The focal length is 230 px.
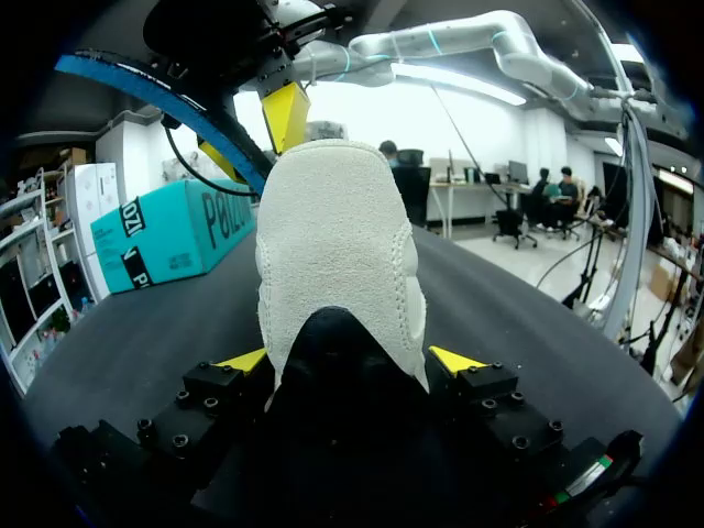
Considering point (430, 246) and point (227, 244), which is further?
point (227, 244)

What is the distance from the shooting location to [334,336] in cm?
7.3

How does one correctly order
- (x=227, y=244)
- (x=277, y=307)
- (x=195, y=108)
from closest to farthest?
(x=277, y=307) < (x=195, y=108) < (x=227, y=244)

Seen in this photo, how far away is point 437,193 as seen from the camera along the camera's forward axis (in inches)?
119.11

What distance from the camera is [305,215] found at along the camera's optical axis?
7.7cm

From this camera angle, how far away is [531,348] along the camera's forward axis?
0.401ft

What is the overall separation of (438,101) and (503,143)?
1.507 meters

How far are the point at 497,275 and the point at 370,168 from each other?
228mm

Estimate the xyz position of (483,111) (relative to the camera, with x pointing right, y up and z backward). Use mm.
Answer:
(2308, 2793, -2898)

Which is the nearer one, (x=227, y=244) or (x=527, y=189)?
(x=227, y=244)

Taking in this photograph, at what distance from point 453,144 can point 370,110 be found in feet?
4.670

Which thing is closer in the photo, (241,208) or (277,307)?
(277,307)

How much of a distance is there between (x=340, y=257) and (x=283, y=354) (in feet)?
0.132

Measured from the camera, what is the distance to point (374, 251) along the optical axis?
76 millimetres

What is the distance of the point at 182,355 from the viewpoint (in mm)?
146

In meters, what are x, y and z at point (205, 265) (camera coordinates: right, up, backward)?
(-0.239, 0.007, -0.323)

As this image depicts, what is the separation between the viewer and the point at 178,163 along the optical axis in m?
2.454

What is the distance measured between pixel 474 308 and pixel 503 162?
14.893 feet

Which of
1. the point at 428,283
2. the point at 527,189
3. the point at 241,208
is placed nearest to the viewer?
the point at 428,283

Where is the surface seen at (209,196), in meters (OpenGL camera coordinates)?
(-0.262, 0.135, -0.353)

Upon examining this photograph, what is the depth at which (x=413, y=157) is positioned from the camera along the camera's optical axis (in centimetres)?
187.1

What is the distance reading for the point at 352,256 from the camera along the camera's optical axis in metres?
0.076

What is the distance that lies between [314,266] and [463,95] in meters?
4.425
